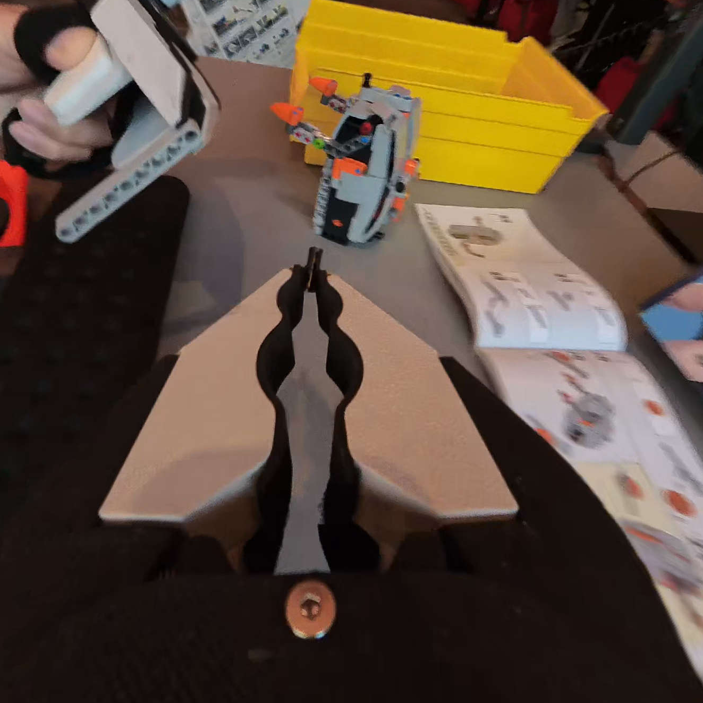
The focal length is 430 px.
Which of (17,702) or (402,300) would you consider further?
(402,300)

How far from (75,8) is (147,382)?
0.184 metres

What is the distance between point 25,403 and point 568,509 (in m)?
0.244

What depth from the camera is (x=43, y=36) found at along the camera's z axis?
0.512ft

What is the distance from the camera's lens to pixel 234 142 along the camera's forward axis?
429 mm

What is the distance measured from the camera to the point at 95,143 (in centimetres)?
21.9

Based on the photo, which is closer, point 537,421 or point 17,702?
point 17,702

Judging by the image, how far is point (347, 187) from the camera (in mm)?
317

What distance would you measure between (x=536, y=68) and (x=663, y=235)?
0.243 metres

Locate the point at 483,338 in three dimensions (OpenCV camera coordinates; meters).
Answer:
(0.094, -0.012, 0.324)

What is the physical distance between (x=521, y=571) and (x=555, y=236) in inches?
17.71

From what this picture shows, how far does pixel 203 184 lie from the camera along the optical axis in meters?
0.376

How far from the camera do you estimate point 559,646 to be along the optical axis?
0.053 metres

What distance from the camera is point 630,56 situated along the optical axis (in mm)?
2543

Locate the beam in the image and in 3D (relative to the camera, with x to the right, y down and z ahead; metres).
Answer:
[128,187], at (-0.087, -0.064, 0.154)

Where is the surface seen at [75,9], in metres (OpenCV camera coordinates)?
(-0.118, -0.145, 0.159)

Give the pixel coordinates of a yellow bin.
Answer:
[471,88]

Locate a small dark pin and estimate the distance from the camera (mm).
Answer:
(313, 259), 143 mm

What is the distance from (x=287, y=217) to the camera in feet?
1.228
